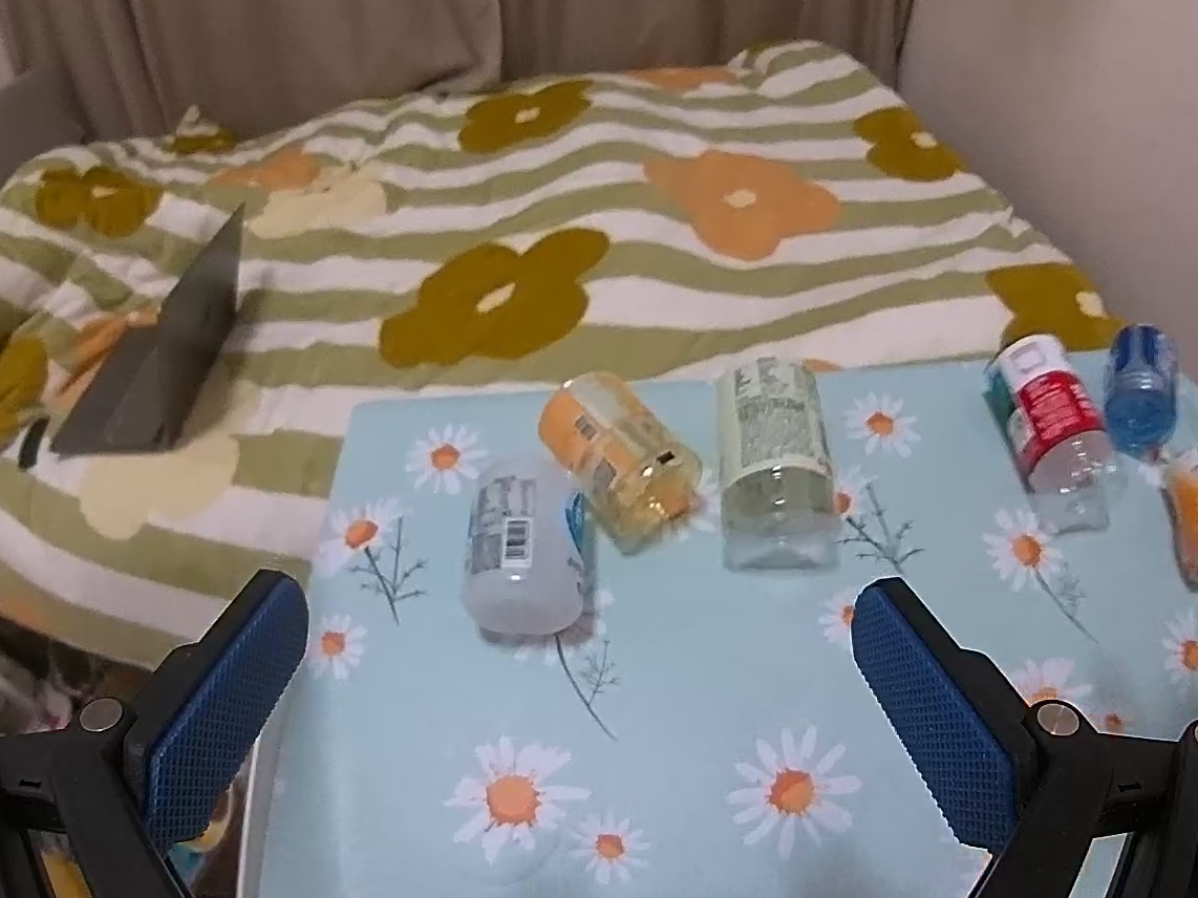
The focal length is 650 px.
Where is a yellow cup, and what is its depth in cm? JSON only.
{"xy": [622, 461], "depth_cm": 32.7}
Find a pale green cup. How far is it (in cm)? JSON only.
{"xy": [774, 466], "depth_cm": 31.1}
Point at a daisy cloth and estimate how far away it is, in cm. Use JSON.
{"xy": [693, 802], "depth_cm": 25.4}
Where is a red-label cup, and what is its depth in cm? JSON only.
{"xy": [1055, 424], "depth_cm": 31.9}
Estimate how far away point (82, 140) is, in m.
1.207
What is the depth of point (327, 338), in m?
0.789
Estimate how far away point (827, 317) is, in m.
0.657
